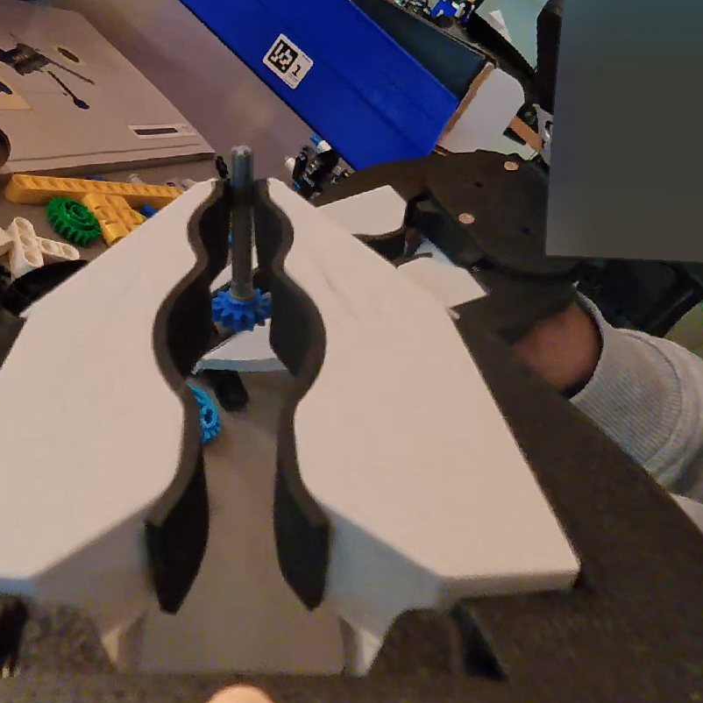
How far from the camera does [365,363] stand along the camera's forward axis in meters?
0.090

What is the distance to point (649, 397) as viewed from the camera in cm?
35.4

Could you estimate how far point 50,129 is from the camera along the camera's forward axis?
27.8 centimetres

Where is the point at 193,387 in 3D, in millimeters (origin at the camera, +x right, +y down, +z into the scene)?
(-55, 10, 235)

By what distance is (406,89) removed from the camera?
0.570 m

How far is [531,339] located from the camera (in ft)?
1.023

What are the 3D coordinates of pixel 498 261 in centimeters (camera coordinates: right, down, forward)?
(5.1, -3.6, 26.5)

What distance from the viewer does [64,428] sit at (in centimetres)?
7.7

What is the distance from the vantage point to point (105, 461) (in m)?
0.074

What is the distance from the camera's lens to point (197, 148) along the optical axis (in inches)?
15.04

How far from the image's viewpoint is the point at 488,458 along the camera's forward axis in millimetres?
81

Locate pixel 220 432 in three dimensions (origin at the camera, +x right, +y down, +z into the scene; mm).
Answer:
(-46, 25, 241)
